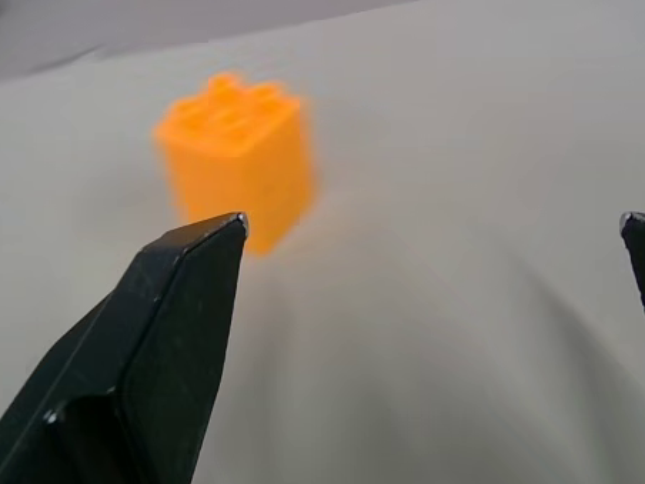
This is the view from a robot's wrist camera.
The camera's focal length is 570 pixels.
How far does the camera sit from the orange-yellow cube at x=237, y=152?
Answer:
The depth is 0.154 metres.
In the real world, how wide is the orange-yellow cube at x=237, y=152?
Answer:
Probably around 0.052 metres.
